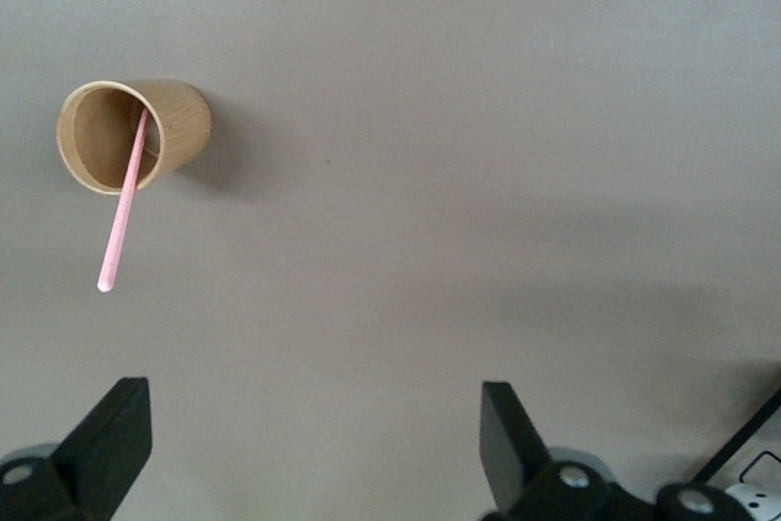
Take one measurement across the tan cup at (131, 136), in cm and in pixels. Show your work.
True size ≈ 12.6 cm
Edges: (57, 139), (208, 134)
Apparent size = √((208 − 57)² + (139 − 134)²) = 151 px
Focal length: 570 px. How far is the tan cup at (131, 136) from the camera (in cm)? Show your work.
Distance = focal length × true size ÷ apparent size = 570 × 12.6 ÷ 151 = 47.6 cm
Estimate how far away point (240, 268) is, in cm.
55.6
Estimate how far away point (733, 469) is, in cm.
58.8
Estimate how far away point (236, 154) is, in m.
0.53
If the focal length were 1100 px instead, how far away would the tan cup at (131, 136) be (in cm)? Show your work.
Distance = focal length × true size ÷ apparent size = 1100 × 12.6 ÷ 151 = 91.8 cm
